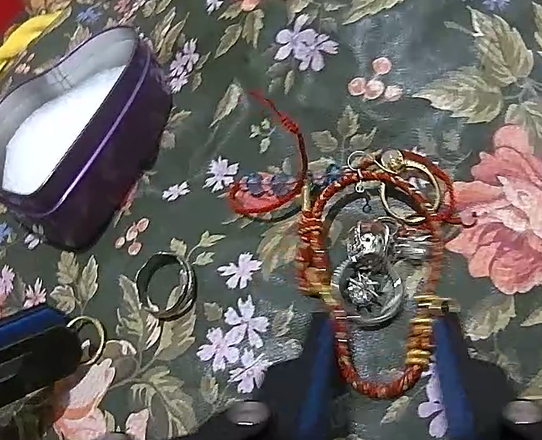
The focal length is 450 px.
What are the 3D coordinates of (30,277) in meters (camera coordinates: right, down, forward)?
(-0.104, 0.024, 0.170)

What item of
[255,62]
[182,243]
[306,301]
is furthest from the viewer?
[255,62]

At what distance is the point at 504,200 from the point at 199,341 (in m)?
0.11

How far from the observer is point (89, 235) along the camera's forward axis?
0.17m

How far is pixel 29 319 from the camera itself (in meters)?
0.14

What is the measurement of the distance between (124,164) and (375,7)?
0.385 feet

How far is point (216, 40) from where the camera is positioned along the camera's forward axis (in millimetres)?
200

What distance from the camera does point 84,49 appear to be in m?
0.20

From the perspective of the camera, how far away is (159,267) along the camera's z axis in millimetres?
155

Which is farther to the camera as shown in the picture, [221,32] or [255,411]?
[221,32]

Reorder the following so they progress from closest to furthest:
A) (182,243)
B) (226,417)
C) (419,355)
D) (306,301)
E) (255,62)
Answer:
(226,417), (419,355), (306,301), (182,243), (255,62)

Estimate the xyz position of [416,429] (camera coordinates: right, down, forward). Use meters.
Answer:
(0.035, 0.055, 0.103)

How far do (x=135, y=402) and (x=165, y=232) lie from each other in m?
0.06

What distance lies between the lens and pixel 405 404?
108mm

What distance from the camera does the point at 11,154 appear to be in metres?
0.19

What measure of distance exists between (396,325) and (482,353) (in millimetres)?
26

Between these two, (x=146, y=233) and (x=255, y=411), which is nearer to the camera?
(x=255, y=411)

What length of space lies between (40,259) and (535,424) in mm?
185

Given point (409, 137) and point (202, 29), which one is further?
point (202, 29)

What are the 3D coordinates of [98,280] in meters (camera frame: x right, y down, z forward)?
(-0.066, 0.022, 0.161)

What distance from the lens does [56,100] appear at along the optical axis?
8.13 inches

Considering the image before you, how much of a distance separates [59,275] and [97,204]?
33mm

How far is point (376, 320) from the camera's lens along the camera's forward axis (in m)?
0.12
